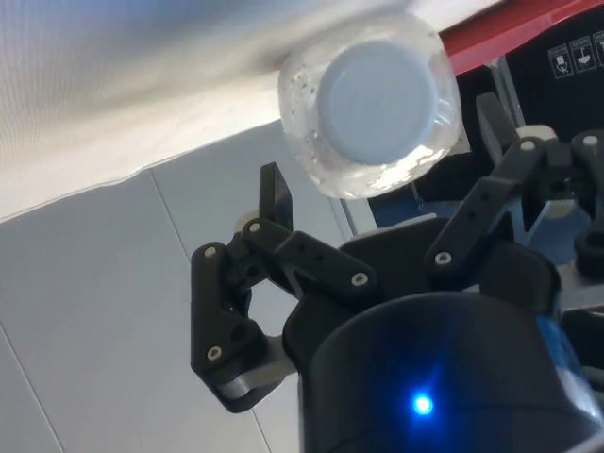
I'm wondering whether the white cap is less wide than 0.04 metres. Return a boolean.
true
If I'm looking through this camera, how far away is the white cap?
around 0.143 metres
